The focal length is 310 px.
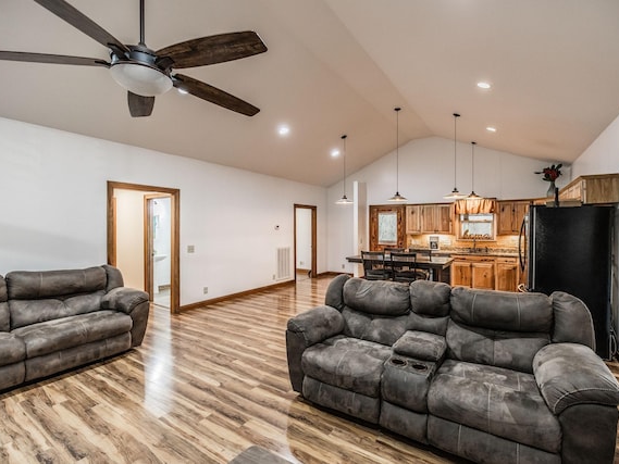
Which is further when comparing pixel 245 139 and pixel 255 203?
pixel 255 203

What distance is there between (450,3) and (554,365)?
2.55 meters

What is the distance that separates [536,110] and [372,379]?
3717mm

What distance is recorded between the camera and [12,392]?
2.95m

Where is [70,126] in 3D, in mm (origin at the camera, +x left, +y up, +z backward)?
(3036, 1343, -4036)

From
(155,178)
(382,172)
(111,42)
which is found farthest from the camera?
(382,172)

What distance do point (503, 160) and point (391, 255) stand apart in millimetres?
4150

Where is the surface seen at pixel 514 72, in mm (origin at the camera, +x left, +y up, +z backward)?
(-1962, 1529, -2862)

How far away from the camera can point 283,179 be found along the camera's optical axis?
779 centimetres

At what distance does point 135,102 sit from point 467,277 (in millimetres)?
6623

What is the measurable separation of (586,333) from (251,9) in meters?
3.96

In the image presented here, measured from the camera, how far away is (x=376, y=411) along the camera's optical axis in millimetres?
2199

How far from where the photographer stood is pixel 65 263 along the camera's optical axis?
412 cm

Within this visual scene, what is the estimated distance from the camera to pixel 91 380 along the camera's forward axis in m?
3.13

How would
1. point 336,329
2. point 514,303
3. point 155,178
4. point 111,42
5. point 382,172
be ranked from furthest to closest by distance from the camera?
point 382,172, point 155,178, point 336,329, point 514,303, point 111,42

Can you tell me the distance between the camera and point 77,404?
272 cm

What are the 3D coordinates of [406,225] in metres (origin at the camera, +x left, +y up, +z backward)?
(-2.55, 0.17, -7.94)

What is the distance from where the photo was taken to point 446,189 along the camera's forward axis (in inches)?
295

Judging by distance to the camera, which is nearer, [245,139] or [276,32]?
[276,32]

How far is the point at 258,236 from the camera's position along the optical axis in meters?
7.13

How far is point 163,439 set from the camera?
88.8 inches

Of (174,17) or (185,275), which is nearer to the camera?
(174,17)

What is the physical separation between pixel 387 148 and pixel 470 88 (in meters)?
4.46
